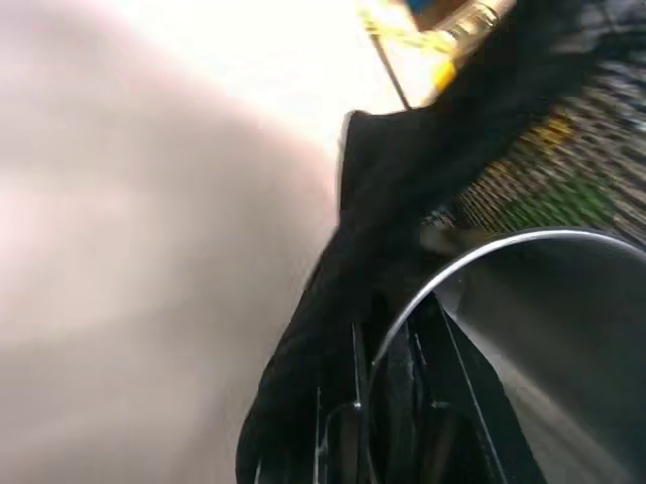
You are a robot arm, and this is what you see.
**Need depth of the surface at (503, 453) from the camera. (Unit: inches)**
I'd estimate 2.0 inches.

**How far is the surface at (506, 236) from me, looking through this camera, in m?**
About 0.063 meters from the camera.

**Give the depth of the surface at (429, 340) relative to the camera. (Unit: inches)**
I'd estimate 2.5 inches.

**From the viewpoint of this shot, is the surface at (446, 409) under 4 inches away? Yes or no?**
yes

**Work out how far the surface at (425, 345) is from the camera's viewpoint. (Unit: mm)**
Maybe 62 millimeters.

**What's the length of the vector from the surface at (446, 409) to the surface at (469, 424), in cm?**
I get 0.3 centimeters.

